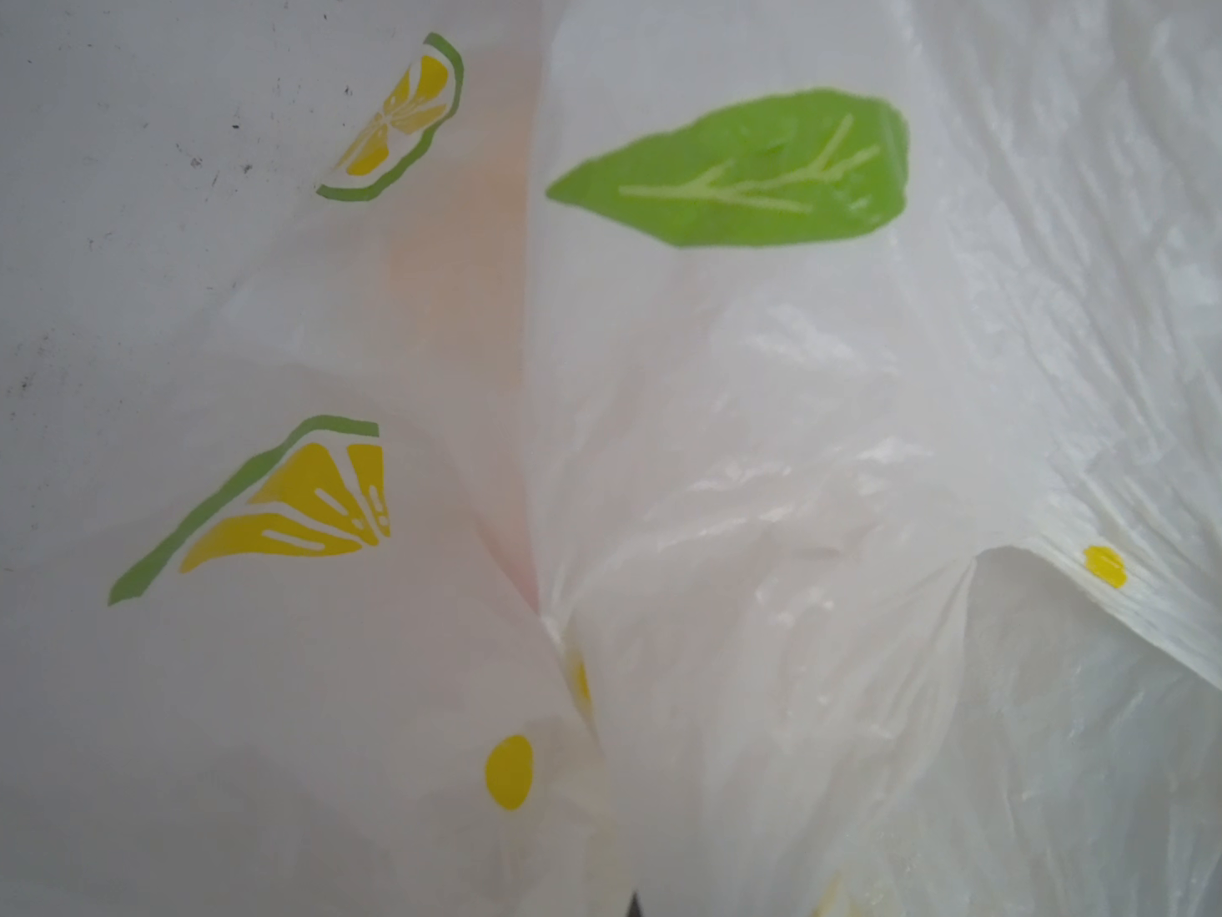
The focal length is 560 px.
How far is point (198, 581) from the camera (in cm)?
17.4
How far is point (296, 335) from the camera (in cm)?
20.2
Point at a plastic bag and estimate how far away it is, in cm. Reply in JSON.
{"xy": [233, 763], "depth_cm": 16.6}
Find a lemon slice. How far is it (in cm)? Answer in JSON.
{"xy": [389, 145], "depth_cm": 23.0}
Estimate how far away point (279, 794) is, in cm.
16.7
